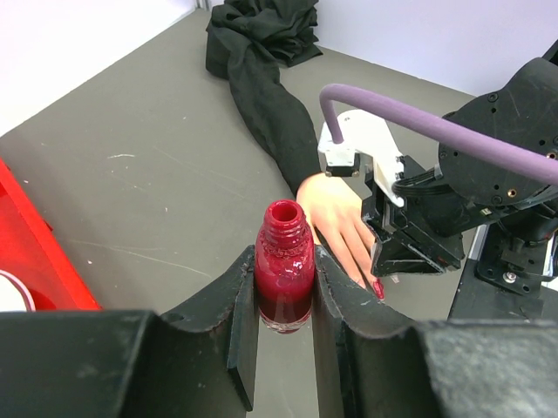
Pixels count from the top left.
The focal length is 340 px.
[request] I'd like the distance from the camera to the red polish bottle at (285, 266). Report lengths in centimetres.
[reply] Around 10.1 cm.
[request] 0.8 cm wide hole, the red polish bottle at (285, 266) pass or not
Write 1 for yes and 0 for no.
[reply] 0
